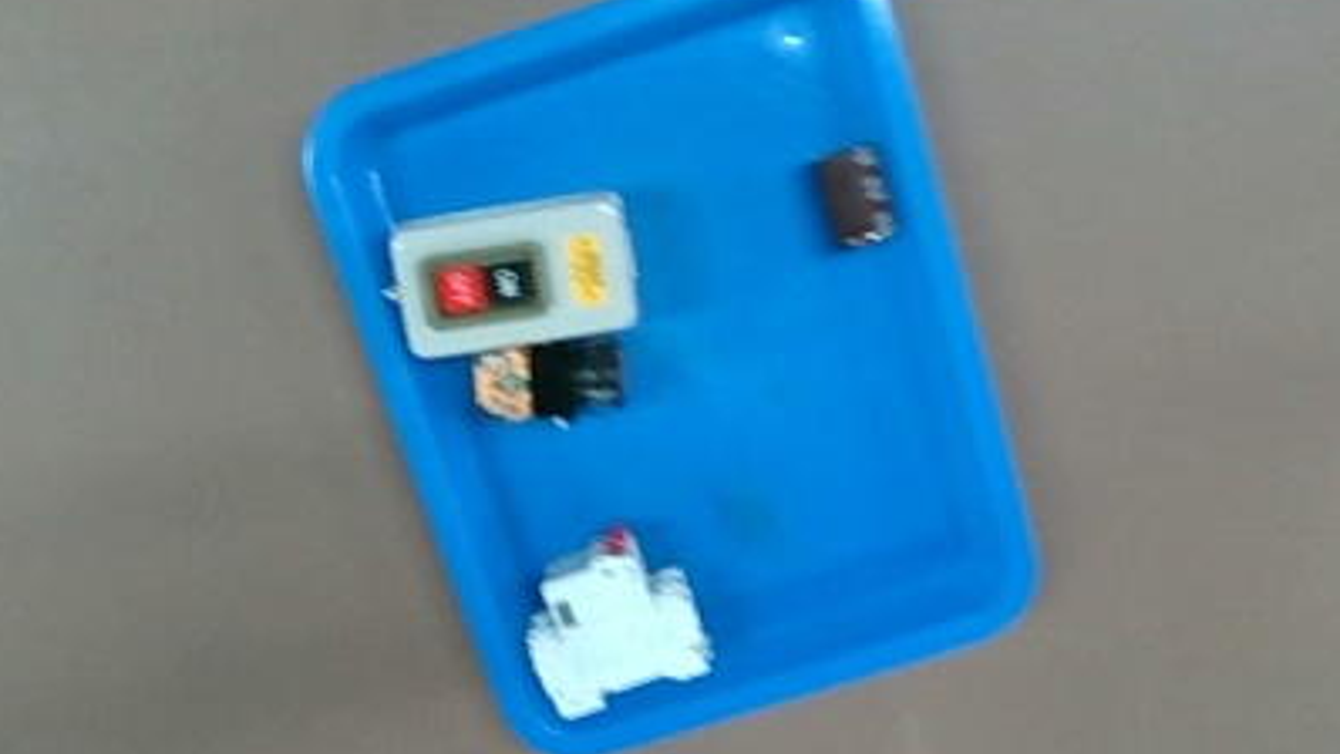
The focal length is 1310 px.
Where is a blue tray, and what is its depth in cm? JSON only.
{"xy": [897, 446], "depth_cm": 63.0}
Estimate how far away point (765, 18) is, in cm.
58.4
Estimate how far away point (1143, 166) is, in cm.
60.2
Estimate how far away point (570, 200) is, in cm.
56.6
